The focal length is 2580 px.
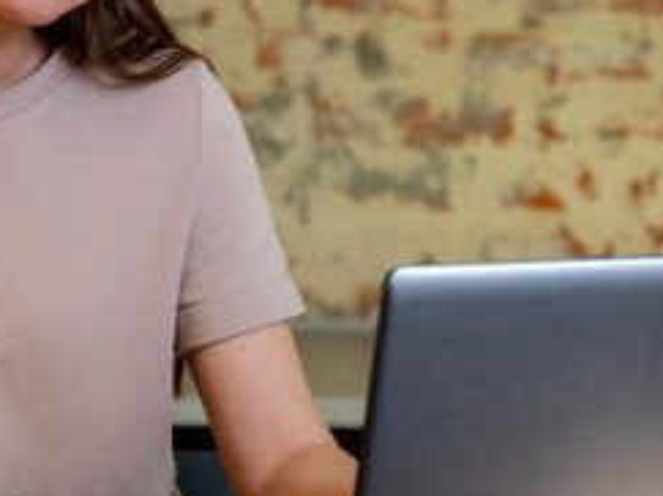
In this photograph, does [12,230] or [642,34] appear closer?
[12,230]

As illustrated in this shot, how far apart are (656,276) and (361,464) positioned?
0.21 metres

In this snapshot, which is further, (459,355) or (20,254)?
(20,254)

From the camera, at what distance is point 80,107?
2.37 metres

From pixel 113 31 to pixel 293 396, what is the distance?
1.26 feet

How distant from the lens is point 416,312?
1.53 m

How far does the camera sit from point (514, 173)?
383 centimetres

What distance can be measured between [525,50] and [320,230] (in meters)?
0.40

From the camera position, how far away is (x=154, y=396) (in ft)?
7.76

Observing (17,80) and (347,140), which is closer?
(17,80)

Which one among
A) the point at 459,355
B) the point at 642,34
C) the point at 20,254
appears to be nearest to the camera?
the point at 459,355

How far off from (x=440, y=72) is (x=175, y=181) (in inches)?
59.3

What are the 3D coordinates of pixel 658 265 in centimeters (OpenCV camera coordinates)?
(20, 1, 159)

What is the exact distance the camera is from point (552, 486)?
161 cm

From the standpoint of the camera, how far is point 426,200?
3.85m

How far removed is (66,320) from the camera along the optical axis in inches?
90.9

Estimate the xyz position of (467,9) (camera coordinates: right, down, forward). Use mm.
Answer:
(201, -352, 3812)

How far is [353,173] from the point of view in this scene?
12.7ft

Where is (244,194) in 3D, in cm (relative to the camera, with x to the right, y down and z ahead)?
(-8, -5, 239)

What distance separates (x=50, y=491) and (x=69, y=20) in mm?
431

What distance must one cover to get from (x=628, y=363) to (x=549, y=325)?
67 mm

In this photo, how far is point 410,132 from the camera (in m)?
3.84

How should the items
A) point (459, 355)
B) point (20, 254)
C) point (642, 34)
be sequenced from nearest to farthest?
point (459, 355) → point (20, 254) → point (642, 34)
